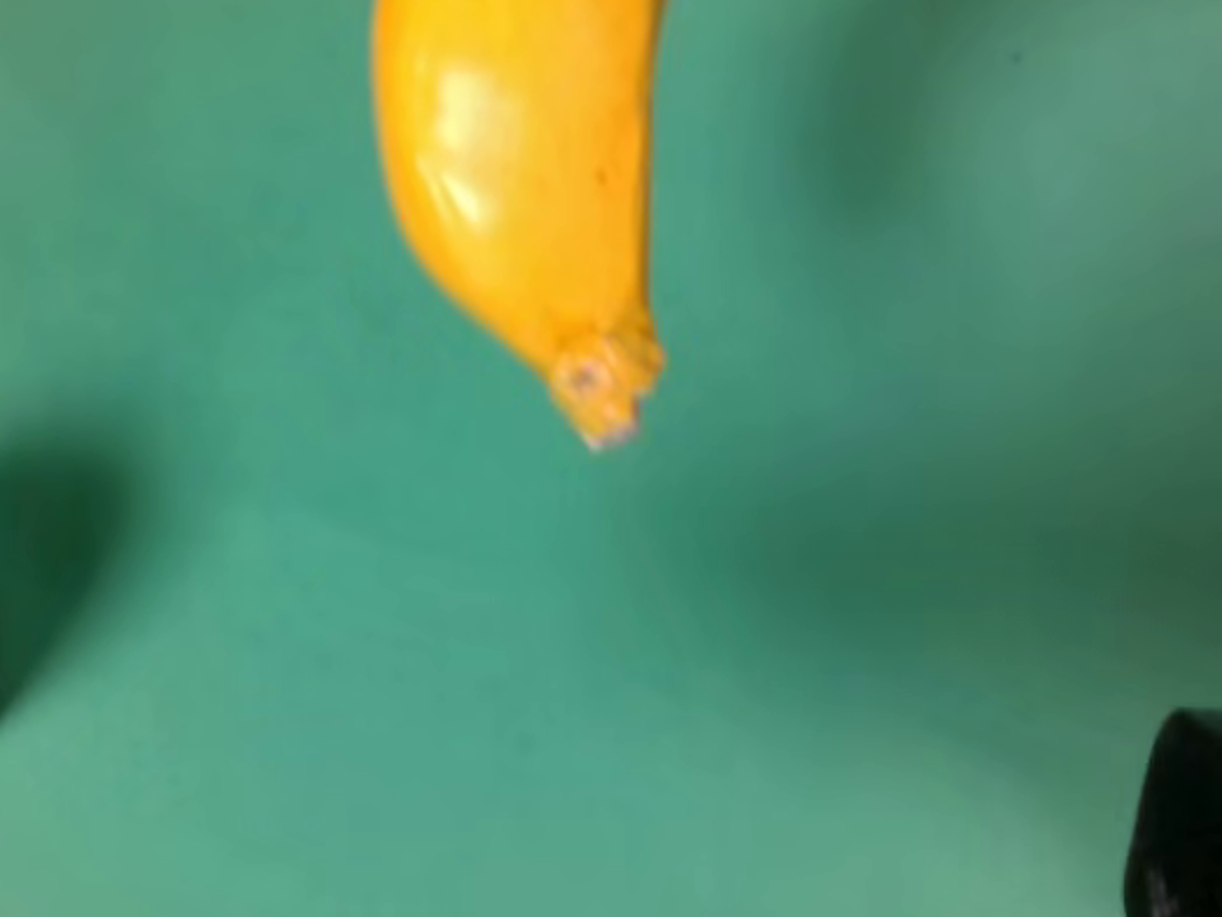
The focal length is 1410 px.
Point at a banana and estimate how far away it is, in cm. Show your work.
Pixel: (514, 29)
Endpoints: (384, 167), (649, 185)
Apparent size = √((649 − 384)² + (185 − 167)²) = 266 px
True size ≈ 2.8 cm
Depth = focal length × true size ÷ apparent size = 1410 × 2.8 ÷ 266 = 14.8 cm
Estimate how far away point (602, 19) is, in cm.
14.5
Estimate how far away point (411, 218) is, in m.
0.150
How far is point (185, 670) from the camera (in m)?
0.351
